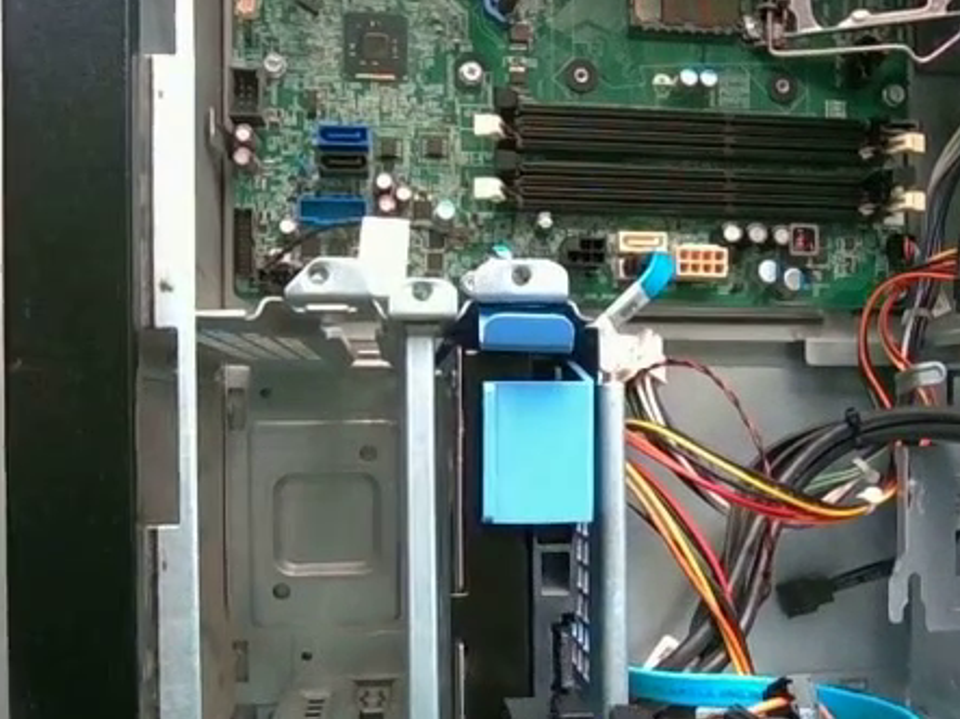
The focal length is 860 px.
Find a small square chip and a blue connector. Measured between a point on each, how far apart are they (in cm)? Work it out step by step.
Small square chip: pixel (373, 35), depth ≈ 28.9 cm
Blue connector: pixel (334, 137), depth ≈ 28.4 cm
Difference across the image ≈ 3.8 cm
Depth difference = 28.9 - 28.4 = 0.5 cm
Distance = √(difference across the image² + depth difference²) = √(3.8² + 0.5²) = 3.8 cm
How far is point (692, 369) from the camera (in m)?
0.317
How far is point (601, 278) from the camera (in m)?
0.299
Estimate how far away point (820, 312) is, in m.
0.320
